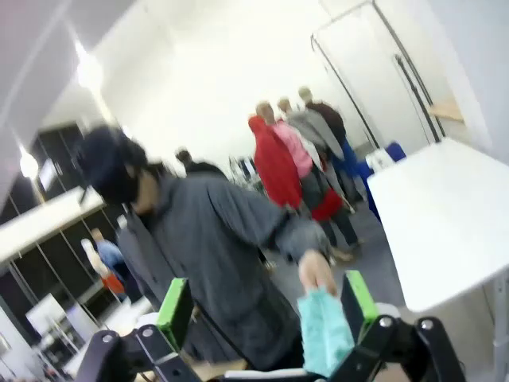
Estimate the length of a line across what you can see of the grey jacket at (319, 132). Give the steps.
Real size ≈ 72.5 cm
Edge pixels: (295, 111), (342, 153)
Size in pixels = sqrt((342 - 295)^2 + (153 - 111)^2) = 63 px
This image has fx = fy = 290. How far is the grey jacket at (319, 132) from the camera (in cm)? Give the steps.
Distance = focal length * real size / size in pixels = 290 * 72.5 / 63 = 333.7 cm
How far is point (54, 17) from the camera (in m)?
1.007
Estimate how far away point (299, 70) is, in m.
4.835
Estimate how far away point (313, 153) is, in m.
2.662
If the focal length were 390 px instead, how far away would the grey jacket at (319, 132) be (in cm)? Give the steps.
Distance = focal length * real size / size in pixels = 390 * 72.5 / 63 = 448.8 cm
